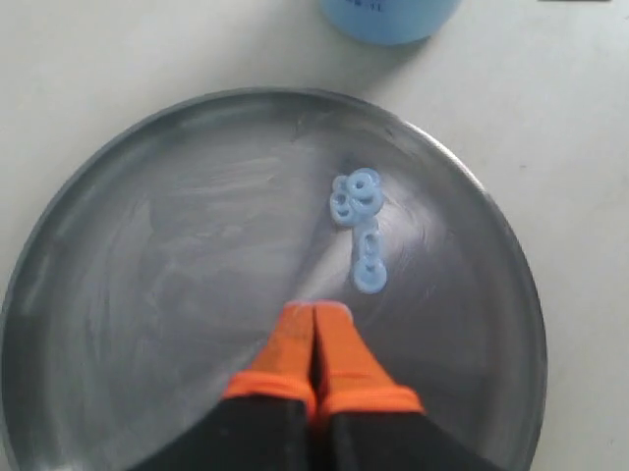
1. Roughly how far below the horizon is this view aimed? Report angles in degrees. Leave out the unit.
80
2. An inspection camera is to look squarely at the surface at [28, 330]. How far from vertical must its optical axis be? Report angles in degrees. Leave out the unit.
16
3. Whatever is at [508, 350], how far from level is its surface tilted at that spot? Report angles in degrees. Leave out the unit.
11
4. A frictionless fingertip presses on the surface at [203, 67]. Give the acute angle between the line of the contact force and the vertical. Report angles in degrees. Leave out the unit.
0
